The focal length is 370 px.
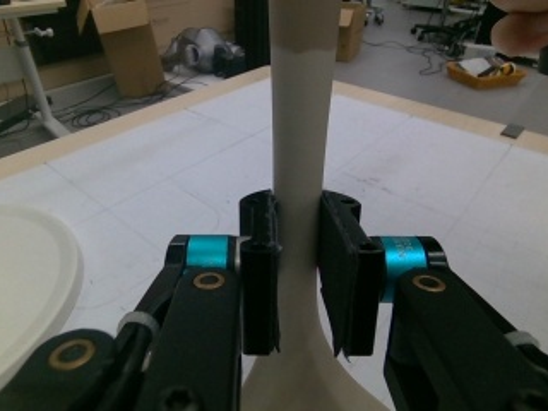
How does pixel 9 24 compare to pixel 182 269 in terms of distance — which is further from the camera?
pixel 9 24

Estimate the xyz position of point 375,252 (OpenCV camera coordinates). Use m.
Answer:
(0.020, 0.010, 0.076)

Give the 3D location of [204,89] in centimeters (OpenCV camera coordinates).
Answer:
(-11.5, -19.1, 61.1)

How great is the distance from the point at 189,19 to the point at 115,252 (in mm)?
3029

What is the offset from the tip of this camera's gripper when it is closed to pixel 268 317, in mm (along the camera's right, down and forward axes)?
(-7, 17, -34)

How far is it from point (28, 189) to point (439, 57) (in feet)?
10.901

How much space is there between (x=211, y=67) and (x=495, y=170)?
2337mm

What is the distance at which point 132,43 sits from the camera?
2.060 metres

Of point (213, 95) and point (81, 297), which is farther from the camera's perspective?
point (213, 95)

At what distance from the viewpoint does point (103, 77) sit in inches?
99.65

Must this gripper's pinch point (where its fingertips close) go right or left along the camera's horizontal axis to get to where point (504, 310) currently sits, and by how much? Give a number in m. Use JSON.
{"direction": "right", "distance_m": 0.154}

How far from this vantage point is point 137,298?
26.1cm

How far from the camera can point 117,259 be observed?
0.291m

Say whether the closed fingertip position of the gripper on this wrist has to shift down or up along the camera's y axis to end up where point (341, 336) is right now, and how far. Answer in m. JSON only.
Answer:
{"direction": "down", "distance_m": 0.021}

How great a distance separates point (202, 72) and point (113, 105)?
651 mm

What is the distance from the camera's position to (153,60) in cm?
217.2

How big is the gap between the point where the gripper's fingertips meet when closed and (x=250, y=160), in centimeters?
31.1

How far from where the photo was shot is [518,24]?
0.136m

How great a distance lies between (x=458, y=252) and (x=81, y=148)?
415 millimetres

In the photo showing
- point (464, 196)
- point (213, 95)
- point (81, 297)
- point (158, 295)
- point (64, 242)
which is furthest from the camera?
point (213, 95)

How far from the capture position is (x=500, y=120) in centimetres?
206.7

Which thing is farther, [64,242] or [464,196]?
[464,196]

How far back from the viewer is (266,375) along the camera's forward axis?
0.330 ft

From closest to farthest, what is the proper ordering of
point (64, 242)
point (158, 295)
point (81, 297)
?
point (158, 295) < point (81, 297) < point (64, 242)

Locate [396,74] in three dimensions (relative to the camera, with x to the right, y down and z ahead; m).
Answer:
(0.876, -0.941, 2.695)

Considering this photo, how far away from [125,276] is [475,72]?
2.758 meters

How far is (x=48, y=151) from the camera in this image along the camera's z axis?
427 mm
